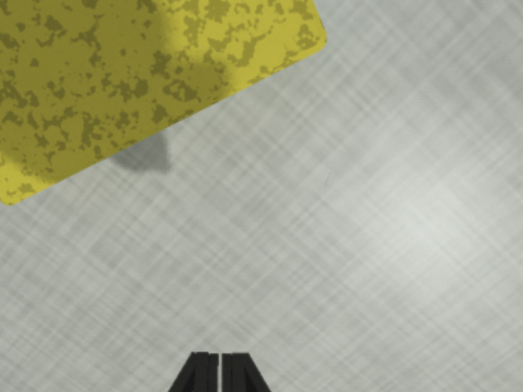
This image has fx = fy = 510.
Along the approach vector, what's the offset from the TCP to the sponge? (Unit: centimeters) approx. 3.5 centimetres
Work out how much the end effector should move sideways and vertically to point at the sponge. (Unit: centimeters) 3.3 centimetres to the left / 7.2 centimetres up
Left or right: which way must the jaws travel to line up with the surface at (70, 170)? left
Which horizontal and vertical shift centers the end effector on the surface at (505, 146)? (Unit: centimeters) 9.0 centimetres to the right / 3.8 centimetres up
Figure out the distance from the fingertips to the surface at (313, 312). (Unit: centimeters) approx. 7.9 centimetres
